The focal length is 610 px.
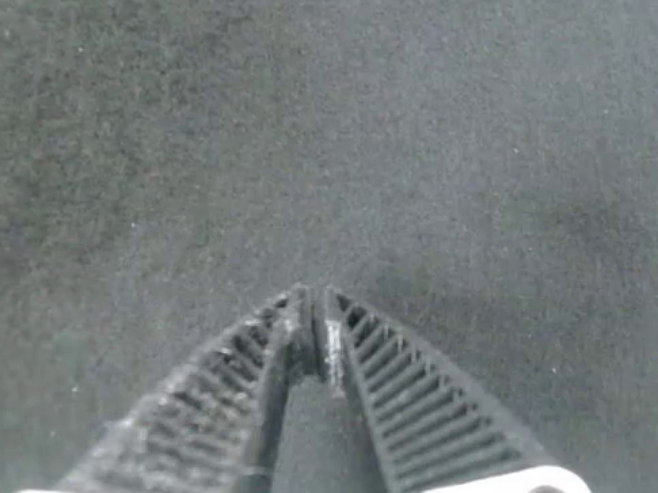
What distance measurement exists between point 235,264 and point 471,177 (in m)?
0.078

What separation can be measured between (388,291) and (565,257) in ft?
0.195

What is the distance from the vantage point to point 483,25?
0.680ft

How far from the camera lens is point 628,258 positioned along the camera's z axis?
0.192 metres

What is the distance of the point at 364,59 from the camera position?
19.6 centimetres

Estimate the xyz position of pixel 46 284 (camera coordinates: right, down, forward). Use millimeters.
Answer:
(-71, 10, 163)

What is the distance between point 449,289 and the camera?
0.179 metres

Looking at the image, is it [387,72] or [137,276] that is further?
[387,72]

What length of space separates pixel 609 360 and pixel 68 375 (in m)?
0.151

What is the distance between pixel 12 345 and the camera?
0.158 meters

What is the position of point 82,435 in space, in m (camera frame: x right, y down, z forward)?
(-0.059, 0.046, 0.155)

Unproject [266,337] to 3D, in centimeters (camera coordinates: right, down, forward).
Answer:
(-1.2, 1.8, 12.0)

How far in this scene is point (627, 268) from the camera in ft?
0.625

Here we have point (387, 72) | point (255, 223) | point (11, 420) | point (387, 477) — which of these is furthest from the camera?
point (387, 72)

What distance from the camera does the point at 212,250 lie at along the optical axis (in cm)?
17.2

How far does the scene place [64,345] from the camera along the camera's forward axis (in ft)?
0.524

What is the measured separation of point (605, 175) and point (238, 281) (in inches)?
4.94

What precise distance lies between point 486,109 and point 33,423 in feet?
0.514

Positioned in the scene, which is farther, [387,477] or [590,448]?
[590,448]

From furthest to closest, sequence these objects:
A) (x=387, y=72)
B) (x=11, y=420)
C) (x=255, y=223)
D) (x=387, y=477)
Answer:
(x=387, y=72) > (x=255, y=223) > (x=11, y=420) > (x=387, y=477)

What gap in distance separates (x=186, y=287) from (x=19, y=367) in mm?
43

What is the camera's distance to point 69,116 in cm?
17.6

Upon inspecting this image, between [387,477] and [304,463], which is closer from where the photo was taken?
[387,477]
